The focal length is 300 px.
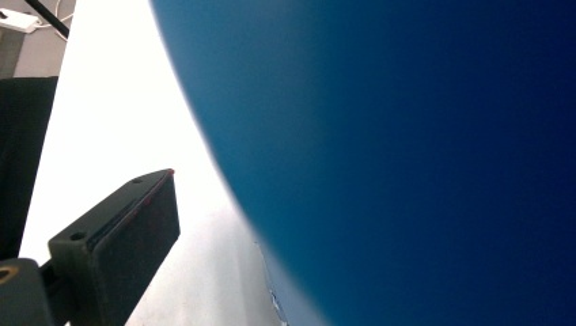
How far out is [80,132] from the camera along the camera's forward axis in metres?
0.203

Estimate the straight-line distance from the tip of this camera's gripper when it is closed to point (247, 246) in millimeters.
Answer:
70

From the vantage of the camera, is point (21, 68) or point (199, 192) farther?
point (21, 68)

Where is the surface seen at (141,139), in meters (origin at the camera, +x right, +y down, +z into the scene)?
(-0.099, -0.017, 0.200)

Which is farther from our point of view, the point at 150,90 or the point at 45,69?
the point at 45,69

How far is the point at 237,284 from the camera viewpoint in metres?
0.153

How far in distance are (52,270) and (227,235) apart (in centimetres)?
10.8

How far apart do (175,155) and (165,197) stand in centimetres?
11.1

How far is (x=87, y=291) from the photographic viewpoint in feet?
0.200

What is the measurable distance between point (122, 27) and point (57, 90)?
81mm

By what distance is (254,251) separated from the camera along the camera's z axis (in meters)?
0.161

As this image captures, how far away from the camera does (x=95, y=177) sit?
18.5cm

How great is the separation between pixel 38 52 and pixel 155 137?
1.546 metres

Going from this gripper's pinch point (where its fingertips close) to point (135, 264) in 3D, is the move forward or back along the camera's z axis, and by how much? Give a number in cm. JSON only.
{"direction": "back", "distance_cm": 3.9}

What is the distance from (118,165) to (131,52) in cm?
11.1

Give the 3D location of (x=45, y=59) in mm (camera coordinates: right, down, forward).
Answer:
(-1038, -451, 1259)

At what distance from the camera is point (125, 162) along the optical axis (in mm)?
191

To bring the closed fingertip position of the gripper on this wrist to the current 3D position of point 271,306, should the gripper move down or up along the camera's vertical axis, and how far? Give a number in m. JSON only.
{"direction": "down", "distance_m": 0.064}

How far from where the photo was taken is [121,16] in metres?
0.269

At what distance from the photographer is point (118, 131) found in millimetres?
204

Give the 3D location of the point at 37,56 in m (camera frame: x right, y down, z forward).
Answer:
(-1.081, -0.466, 1.269)

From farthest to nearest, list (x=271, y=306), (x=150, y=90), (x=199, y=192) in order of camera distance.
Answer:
(x=150, y=90) → (x=199, y=192) → (x=271, y=306)

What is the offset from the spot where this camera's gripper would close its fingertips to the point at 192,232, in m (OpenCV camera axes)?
(-0.063, 0.031, 0.055)

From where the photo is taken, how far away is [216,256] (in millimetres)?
160

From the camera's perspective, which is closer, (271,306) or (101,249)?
(101,249)

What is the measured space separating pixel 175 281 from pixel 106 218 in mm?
101

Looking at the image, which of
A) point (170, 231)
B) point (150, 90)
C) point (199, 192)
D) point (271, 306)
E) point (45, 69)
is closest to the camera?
point (170, 231)
